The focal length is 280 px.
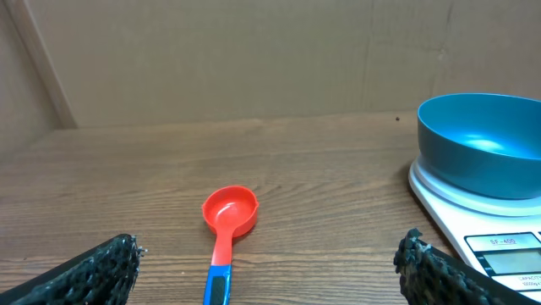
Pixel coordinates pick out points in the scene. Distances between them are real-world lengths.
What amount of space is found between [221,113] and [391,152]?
1.178 ft

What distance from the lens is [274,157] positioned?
0.468m

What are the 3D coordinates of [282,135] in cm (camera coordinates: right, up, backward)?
(2.1, 3.3, -53.1)

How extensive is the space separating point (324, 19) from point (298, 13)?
0.160 ft

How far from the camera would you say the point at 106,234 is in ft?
1.105

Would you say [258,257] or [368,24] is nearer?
[258,257]

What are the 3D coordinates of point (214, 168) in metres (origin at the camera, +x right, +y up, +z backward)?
(-0.094, -0.024, -0.450)

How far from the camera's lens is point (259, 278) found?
272 mm

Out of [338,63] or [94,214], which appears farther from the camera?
[338,63]

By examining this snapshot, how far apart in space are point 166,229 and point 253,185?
0.130 metres

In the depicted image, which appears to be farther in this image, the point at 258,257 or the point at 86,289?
the point at 258,257

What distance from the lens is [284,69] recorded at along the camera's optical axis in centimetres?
55.8

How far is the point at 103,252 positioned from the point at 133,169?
0.429 m

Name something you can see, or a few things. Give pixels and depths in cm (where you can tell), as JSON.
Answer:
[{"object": "brown cardboard wall", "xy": [253, 58], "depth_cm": 54.9}, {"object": "deep blue bowl", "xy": [482, 141]}, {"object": "blue handle", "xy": [218, 286], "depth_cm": 25.0}, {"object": "white scale", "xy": [499, 246], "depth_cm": 25.8}]

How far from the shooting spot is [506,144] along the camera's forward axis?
1.172 ft

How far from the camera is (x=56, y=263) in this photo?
305 millimetres

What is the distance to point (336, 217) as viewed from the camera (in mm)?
335

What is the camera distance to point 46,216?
375mm
